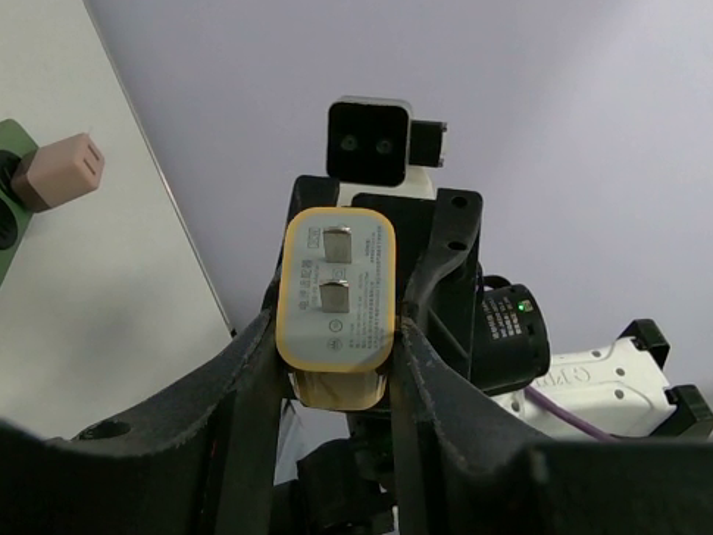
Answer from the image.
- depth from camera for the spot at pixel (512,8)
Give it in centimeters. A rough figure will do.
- The spot at pixel (512,8) sits about 69 centimeters away.
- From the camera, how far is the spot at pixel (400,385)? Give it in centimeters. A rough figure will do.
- About 10 centimeters from the camera.
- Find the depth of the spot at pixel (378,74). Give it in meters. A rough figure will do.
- 0.71 meters or so.
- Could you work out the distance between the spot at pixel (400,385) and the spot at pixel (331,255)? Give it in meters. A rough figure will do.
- Close to 0.05 meters.
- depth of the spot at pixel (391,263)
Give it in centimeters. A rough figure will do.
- Its depth is about 14 centimeters.
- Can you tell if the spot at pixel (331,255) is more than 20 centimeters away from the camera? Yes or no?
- no
